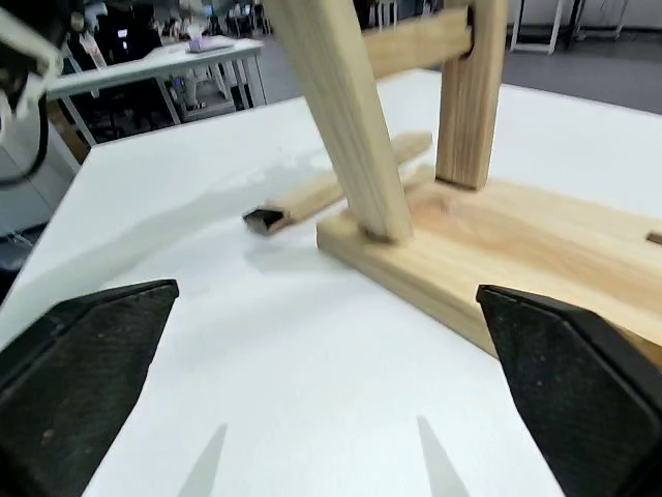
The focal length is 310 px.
Tell me which of the surface at x=111, y=359 and the legs near x=341, y=115 is more distant from the lens.
A. the legs near x=341, y=115 B. the surface at x=111, y=359
Answer:
A
I need to know if the surface at x=524, y=275 is closer than 30 cm to the camera.
A. Yes B. No
Answer:
A
How far would I have to move to get from the legs near x=341, y=115 to the surface at x=111, y=359 in a straight line?
A. 74.6 cm B. 25.8 cm C. 43.9 cm D. 15.2 cm
Answer:
D
Is the surface at x=186, y=261 farther from the camera than the surface at x=510, y=369?
A. No B. Yes
Answer:
B
Looking at this photo, is the surface at x=409, y=463 or the surface at x=437, y=38 farther from where the picture was taken?
A. the surface at x=437, y=38 B. the surface at x=409, y=463
Answer:
A
I'd like the distance from the camera to the surface at x=121, y=374.
A. 7.4 cm B. 3.8 cm
Answer:
A
